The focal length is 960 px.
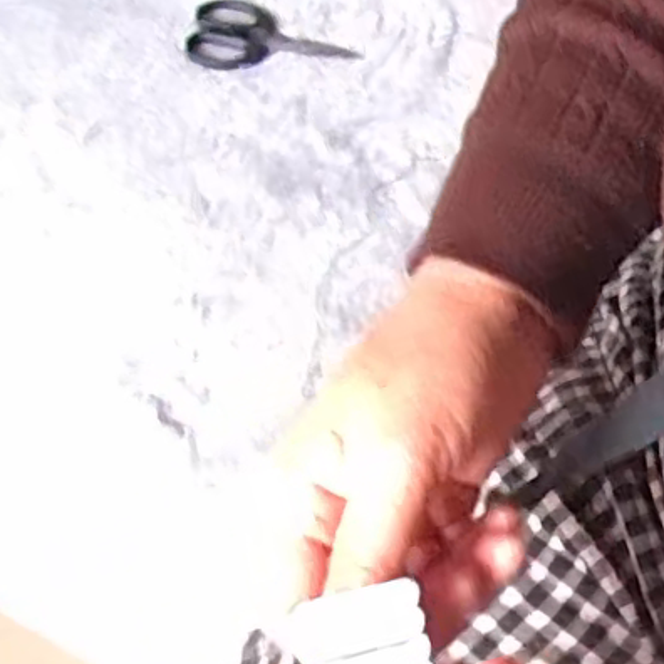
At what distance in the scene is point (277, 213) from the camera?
0.604 m

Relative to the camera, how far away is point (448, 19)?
0.674 m

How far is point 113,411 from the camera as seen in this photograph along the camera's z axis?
53.3 cm

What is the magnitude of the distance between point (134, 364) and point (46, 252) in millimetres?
93

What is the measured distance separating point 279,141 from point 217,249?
0.094 metres

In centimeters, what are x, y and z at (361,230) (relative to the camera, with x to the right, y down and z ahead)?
(2.0, -6.4, 60.7)

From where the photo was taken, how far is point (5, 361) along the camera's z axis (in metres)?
0.559

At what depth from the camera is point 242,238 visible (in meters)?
0.596

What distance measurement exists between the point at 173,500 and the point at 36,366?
114 millimetres

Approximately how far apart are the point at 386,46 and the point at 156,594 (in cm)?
39.1

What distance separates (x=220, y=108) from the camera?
65.1 cm

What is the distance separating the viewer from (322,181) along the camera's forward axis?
2.026 feet

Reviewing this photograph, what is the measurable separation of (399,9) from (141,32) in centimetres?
18.0

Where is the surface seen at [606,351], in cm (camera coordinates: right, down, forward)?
(11.9, 0.9, 40.2)

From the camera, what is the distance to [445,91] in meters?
0.647

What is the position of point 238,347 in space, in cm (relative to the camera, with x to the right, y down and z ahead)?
(-5.0, 0.9, 55.5)

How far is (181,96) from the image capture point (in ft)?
2.159
